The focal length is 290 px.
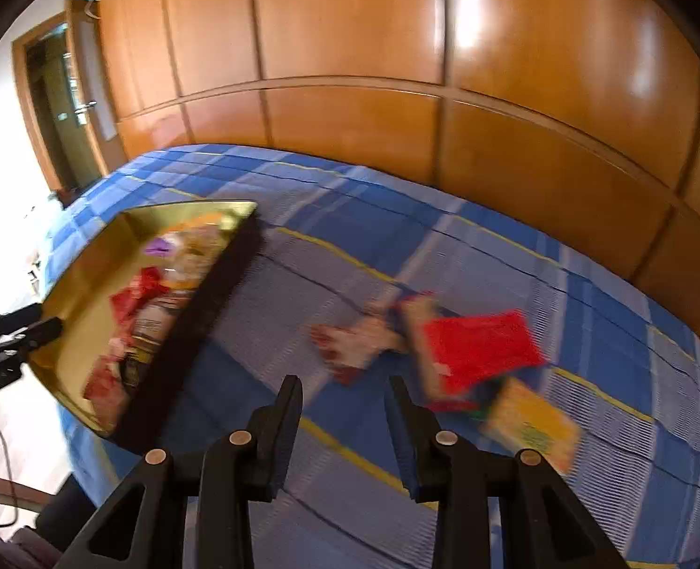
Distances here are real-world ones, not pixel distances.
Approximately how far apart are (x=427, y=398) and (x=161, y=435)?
8.32 inches

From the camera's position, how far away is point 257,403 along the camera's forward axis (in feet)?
0.64

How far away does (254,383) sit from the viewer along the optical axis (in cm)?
20.7

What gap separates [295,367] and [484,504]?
18.9cm

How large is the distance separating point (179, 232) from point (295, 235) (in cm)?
13.9

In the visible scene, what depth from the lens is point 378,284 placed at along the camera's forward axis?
28.0 centimetres

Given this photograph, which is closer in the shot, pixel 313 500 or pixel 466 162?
pixel 313 500

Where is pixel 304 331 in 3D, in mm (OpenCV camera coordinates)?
(-38, 40, 243)

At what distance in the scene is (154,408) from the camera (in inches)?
6.53

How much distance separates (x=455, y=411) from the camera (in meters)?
0.19

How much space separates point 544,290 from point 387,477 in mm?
258

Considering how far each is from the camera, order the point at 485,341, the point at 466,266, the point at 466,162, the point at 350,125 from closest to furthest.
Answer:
the point at 485,341, the point at 466,266, the point at 466,162, the point at 350,125

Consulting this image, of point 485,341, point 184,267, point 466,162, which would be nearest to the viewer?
point 485,341

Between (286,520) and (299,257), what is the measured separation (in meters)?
0.25

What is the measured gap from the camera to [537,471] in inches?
2.03

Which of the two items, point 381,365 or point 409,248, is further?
point 409,248

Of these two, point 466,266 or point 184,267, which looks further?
point 466,266

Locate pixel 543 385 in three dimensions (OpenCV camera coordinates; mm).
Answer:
(171, 85, 201)

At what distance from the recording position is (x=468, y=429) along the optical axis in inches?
7.15

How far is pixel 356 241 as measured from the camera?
323 millimetres

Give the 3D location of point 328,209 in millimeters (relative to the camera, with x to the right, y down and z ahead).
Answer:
(-28, -98, 368)

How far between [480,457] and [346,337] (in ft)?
0.51

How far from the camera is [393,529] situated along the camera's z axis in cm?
13.3
